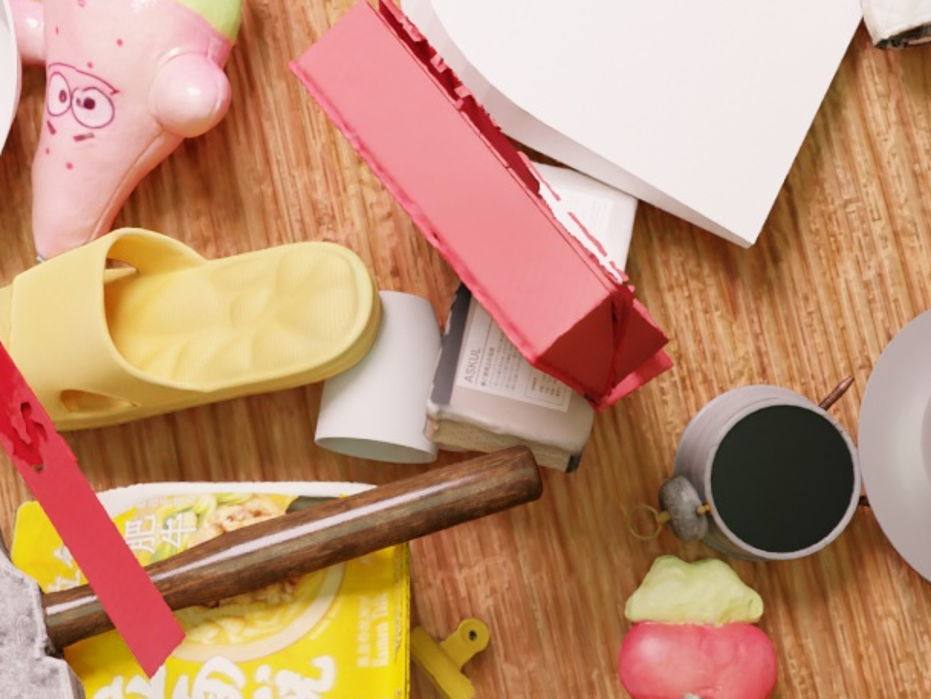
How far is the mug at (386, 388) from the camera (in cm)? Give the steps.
Opposite edges: (383, 291), (382, 462)
True size ≈ 10.1 cm
Apparent size = √((383 − 382)² + (462 − 291)²) = 171 px
Focal length ≈ 1400 px
Distance = focal length × true size / apparent size = 1400 × 10.1 / 171 = 82.7 cm
